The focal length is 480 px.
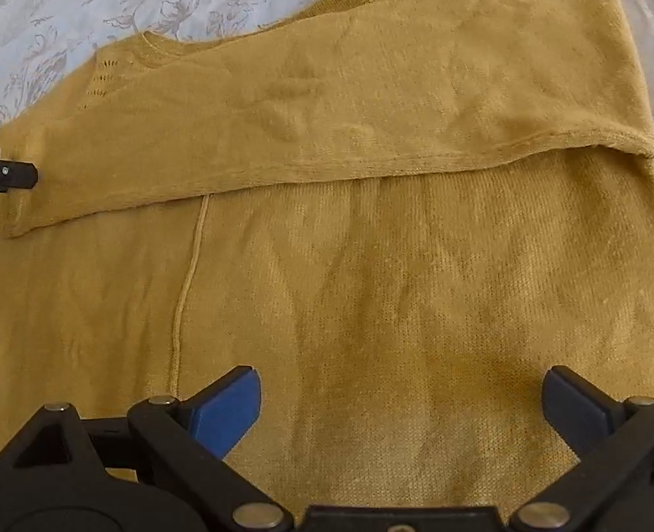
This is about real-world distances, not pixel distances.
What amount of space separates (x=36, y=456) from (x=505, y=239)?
163 mm

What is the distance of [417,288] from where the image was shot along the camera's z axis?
174 millimetres

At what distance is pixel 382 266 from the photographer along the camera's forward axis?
0.605 ft

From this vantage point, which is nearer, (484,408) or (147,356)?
(484,408)

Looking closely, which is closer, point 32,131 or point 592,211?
point 592,211

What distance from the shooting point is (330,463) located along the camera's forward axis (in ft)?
0.521

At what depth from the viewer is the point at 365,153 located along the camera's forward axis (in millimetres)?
208

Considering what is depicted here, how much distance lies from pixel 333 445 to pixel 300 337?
4.4cm

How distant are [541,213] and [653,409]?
4.29 inches

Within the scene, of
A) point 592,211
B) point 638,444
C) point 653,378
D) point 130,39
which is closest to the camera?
point 638,444

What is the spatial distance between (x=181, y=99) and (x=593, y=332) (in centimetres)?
25.1

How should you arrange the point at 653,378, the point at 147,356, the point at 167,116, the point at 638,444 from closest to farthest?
the point at 638,444, the point at 653,378, the point at 147,356, the point at 167,116

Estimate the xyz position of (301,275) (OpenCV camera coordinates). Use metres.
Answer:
(-0.011, 0.004, 0.197)

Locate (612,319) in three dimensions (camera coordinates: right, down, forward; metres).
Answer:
(0.098, 0.019, 0.146)

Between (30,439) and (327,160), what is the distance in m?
0.167

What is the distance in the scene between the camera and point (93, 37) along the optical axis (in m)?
0.363

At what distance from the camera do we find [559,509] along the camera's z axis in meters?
0.053

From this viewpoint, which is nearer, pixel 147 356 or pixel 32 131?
pixel 147 356

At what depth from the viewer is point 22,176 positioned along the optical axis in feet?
0.848

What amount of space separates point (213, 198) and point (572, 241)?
16.2cm

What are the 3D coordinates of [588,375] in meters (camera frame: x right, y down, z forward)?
(0.086, 0.037, 0.141)

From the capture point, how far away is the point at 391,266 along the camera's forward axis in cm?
18.3

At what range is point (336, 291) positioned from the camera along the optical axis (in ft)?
0.622
